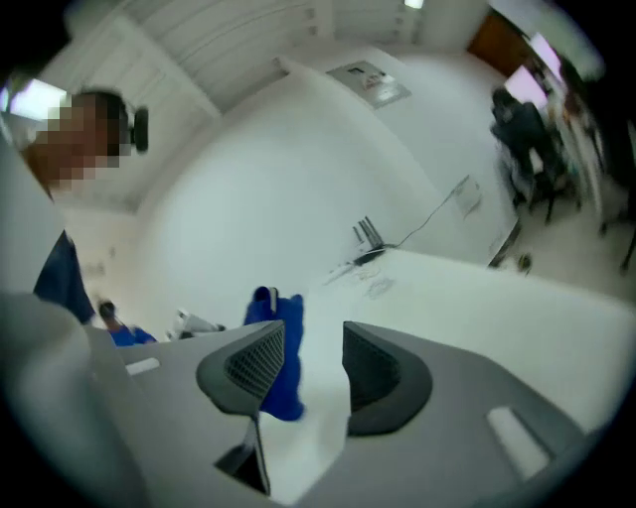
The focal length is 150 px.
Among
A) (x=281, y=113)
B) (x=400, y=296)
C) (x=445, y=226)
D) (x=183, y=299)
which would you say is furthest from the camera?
(x=183, y=299)

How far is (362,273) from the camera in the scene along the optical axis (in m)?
0.74

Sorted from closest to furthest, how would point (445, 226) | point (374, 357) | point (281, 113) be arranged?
point (374, 357)
point (445, 226)
point (281, 113)

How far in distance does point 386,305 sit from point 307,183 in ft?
3.21

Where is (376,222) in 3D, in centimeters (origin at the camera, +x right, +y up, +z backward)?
(44.1, 20.3, -105.1)

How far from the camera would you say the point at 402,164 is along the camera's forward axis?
89.0 cm

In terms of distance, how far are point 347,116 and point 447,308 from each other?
143.8 centimetres

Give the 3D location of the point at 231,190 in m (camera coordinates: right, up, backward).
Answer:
(-0.703, 0.493, -1.105)

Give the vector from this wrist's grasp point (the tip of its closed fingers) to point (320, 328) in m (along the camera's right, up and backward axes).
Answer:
(0.023, -0.225, -0.389)

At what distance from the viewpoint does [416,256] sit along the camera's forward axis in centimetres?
52.2

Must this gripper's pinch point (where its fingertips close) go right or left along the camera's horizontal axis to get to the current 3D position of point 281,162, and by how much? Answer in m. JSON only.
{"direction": "left", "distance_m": 0.262}

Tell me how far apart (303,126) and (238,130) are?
619 millimetres

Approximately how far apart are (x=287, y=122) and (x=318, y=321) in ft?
4.85

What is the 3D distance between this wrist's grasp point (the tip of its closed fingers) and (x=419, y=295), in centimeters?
36.1

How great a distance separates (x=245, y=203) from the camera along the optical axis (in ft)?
3.62

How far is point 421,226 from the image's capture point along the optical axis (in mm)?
881

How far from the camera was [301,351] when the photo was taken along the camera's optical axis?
0.42 m

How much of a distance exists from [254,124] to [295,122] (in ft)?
1.25

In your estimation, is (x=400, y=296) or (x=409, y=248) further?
(x=409, y=248)

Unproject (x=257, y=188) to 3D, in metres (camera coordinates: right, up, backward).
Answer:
(-0.456, 0.490, -1.090)

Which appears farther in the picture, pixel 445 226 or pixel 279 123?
pixel 279 123

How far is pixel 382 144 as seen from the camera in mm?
931

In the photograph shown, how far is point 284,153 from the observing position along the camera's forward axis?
1062mm

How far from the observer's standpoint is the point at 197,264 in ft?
3.80

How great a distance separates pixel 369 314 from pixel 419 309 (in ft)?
0.50

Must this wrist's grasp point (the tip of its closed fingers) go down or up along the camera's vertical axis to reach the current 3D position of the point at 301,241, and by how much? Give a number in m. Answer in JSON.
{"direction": "up", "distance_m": 0.117}

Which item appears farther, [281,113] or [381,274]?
[281,113]
